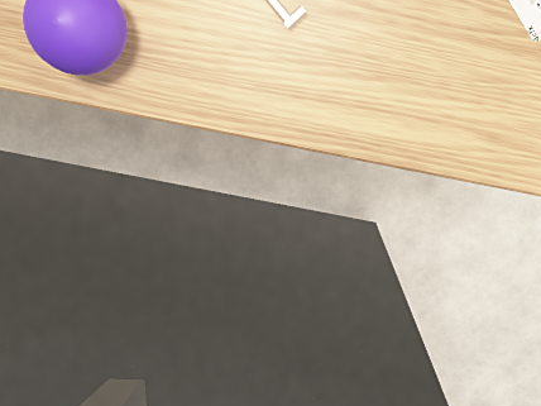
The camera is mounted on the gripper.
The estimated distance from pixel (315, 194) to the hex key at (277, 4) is 35.7 inches.
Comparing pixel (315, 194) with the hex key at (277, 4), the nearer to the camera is the hex key at (277, 4).
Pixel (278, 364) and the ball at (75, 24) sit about 14.7 inches from each other.
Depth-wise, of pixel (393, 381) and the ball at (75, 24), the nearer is the ball at (75, 24).
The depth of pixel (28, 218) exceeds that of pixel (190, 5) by 20.1 inches.
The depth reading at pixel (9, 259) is 28.5 inches.
